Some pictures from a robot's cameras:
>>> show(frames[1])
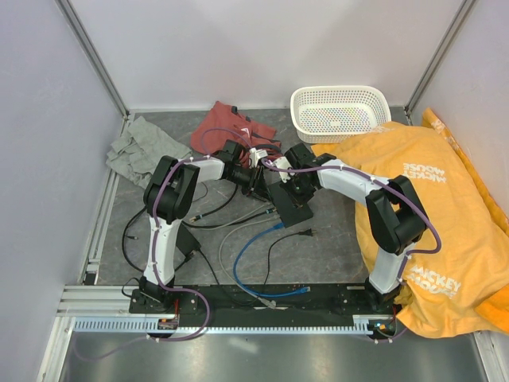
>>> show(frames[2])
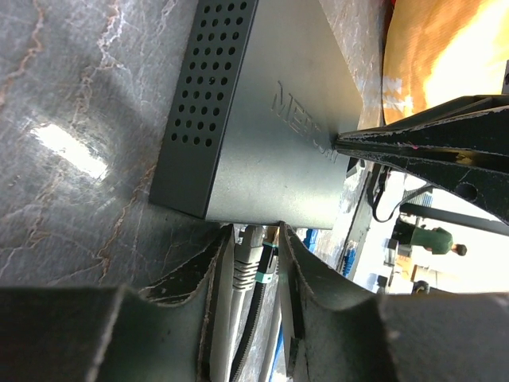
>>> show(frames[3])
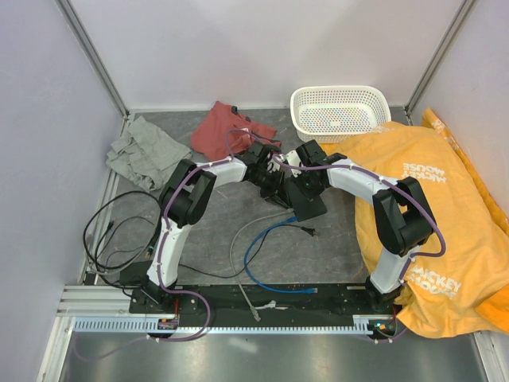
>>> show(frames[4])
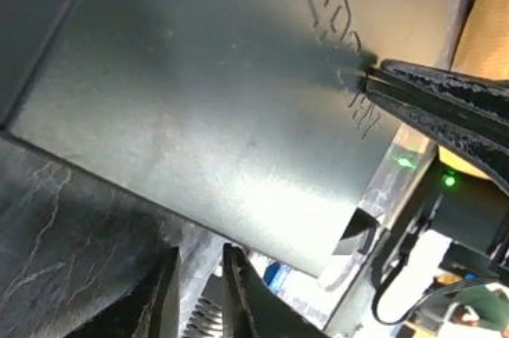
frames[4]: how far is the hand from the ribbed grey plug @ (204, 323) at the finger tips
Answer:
Looks like 3.6 centimetres.
